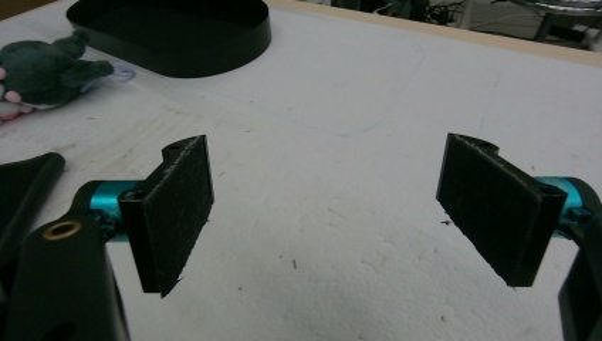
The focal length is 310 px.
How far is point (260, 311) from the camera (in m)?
0.156
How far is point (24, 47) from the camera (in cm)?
27.5
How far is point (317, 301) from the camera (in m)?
0.157
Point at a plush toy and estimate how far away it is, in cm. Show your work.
Location: (47, 76)
Edges: (42, 42), (59, 103)
Apparent size = sqrt((59 - 42)**2 + (103 - 42)**2) = 63 px
Physical size ~ 5.5 cm
Distance from the camera = focal length * physical size / apparent size = 310 * 5.5 / 63 = 27.1 cm
